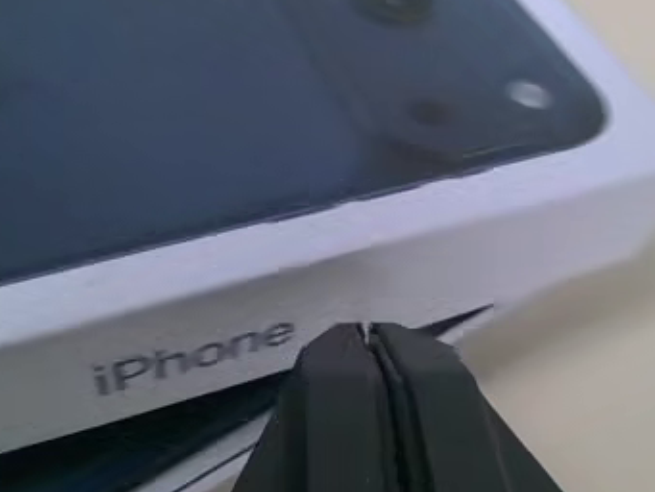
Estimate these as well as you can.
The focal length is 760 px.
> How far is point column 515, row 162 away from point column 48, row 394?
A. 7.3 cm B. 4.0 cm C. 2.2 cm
A
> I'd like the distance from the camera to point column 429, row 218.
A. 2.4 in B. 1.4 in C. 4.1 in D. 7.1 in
C
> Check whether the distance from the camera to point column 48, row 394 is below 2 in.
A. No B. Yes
A
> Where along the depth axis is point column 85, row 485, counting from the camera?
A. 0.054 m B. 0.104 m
B
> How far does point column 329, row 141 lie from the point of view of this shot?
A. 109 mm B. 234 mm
A
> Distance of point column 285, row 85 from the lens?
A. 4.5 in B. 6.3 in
A
